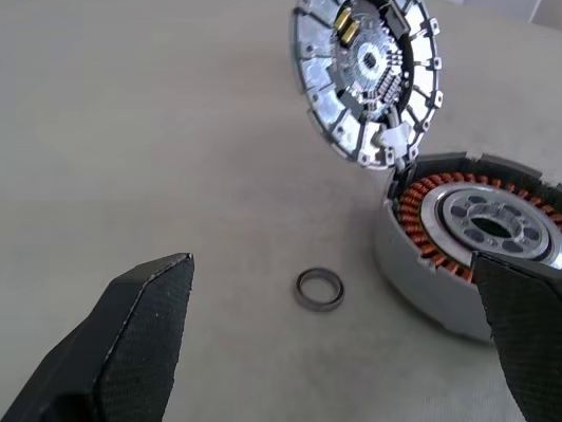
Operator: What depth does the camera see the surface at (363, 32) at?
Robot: 0.175 metres
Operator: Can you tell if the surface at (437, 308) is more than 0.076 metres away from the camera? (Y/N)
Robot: Y
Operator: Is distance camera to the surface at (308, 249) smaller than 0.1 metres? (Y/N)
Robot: N
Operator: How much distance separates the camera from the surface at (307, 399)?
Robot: 0.132 metres
